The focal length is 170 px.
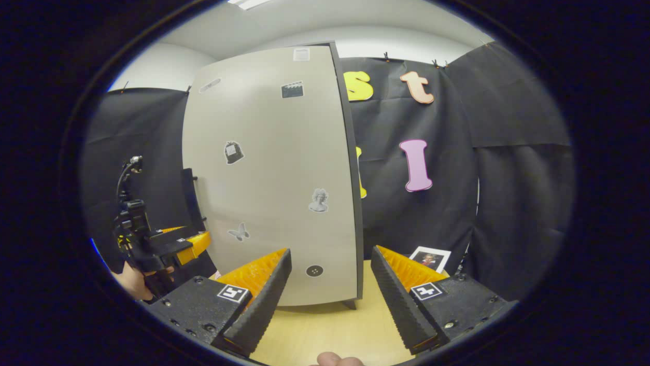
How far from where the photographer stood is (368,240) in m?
0.863

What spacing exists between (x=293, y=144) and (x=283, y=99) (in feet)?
0.388

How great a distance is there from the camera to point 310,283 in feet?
1.147

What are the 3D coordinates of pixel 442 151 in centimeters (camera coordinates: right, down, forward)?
(68.0, -21.2, 77.5)

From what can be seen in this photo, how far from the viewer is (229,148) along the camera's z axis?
30.5 cm

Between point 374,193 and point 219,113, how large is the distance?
0.795m

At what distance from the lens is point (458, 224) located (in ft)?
2.467

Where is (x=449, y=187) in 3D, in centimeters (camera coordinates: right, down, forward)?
(72.0, 2.4, 76.9)

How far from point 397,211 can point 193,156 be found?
92.4 centimetres

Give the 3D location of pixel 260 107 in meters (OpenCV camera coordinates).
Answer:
(-0.136, -0.181, 0.299)

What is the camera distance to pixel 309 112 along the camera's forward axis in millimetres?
306

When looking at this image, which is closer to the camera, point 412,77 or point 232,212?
point 232,212

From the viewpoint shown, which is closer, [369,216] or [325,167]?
[325,167]

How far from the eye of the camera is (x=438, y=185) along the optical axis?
78.6 cm

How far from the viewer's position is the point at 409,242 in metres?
0.830

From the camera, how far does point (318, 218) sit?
0.330 meters

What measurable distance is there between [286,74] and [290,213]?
35.0cm

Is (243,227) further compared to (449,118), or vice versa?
(449,118)

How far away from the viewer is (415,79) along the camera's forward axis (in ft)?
2.506

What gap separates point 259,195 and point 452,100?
1237 mm

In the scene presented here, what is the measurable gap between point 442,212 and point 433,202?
0.339 ft
